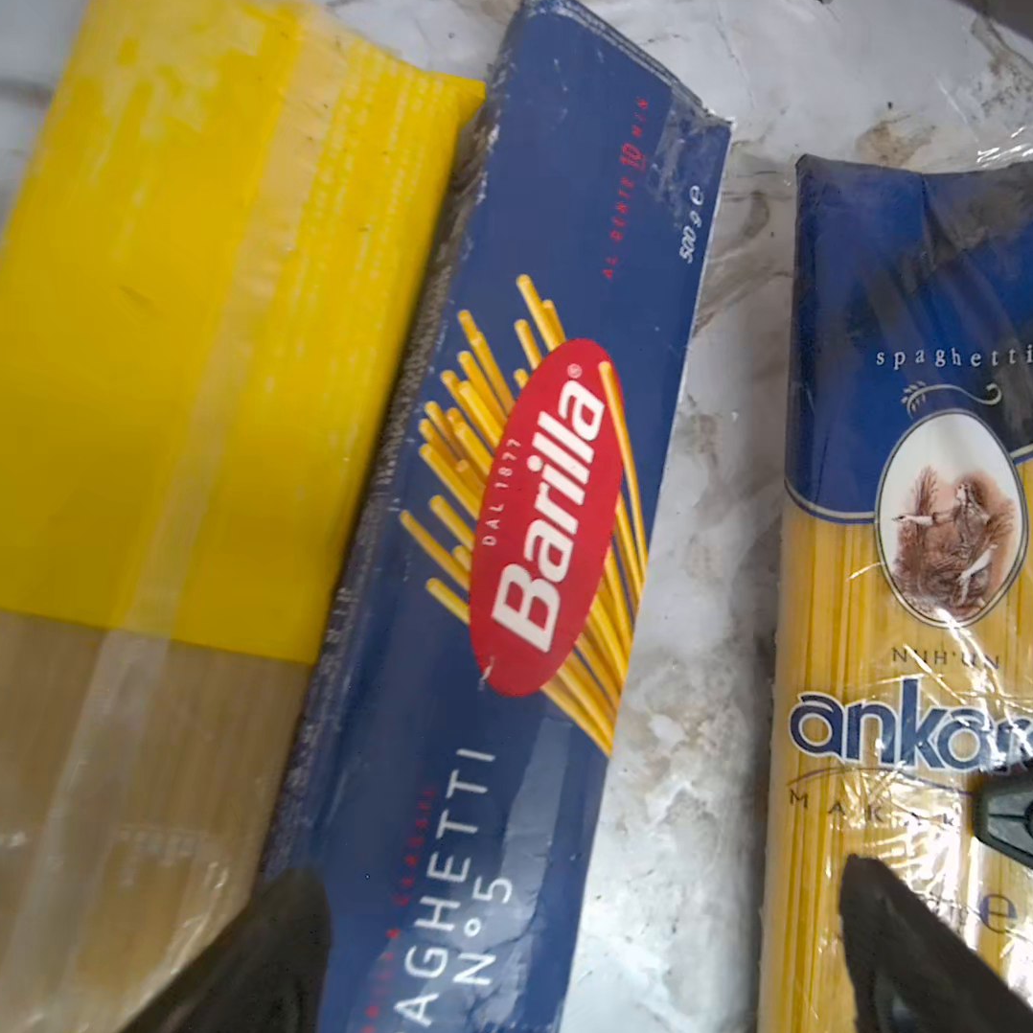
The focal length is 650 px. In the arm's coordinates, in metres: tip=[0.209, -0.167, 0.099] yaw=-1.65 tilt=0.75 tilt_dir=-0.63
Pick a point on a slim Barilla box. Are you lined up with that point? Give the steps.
Slim Barilla box: at (437, 813)
Going straight down, the gripper lands at: (483, 810)
Error right in the picture ≈ -0.010 m
Error up in the picture ≈ 0.000 m
Picture right, in the arm's axes = (cos(yaw), sin(yaw)) = (cos(-1.65), sin(-1.65)) = (-0.079, -0.997)
Picture up, in the arm's axes = (-sin(yaw), cos(yaw)) = (0.997, -0.079)
Move = error right * picture right + error up * picture up = -0.010 * (-0.079, -0.997) + 0.000 * (0.997, -0.079) = (0.001, 0.010) m
Goal = tip + move = (0.209, -0.167) + (0.001, 0.010) = (0.210, -0.157) m
Length of the move = sqrt(0.001^2 + 0.010^2) = 0.010 m
Lined up (within 0.02 m)? 0.010 < 0.02, so yes
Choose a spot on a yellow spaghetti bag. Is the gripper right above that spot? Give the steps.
Yellow spaghetti bag: at (941, 449)
Going straight down, the gripper lands at: (483, 810)
Error right in the picture ≈ 0.131 m
Error up in the picture ≈ 0.087 m
Picture right, in the arm's axes = (cos(yaw), sin(yaw)) = (cos(-1.65), sin(-1.65)) = (-0.079, -0.997)
Picture up, in the arm's axes = (-sin(yaw), cos(yaw)) = (0.997, -0.079)
Move = error right * picture right + error up * picture up = 0.131 * (-0.079, -0.997) + 0.087 * (0.997, -0.079) = (0.076, -0.137) m
Goal = tip + move = (0.209, -0.167) + (0.076, -0.137) = (0.285, -0.304) m
Length of the move = sqrt(0.076^2 + (-0.137)^2) = 0.157 m
Lined up (within 0.02 m)? 0.157 >= 0.02, so no
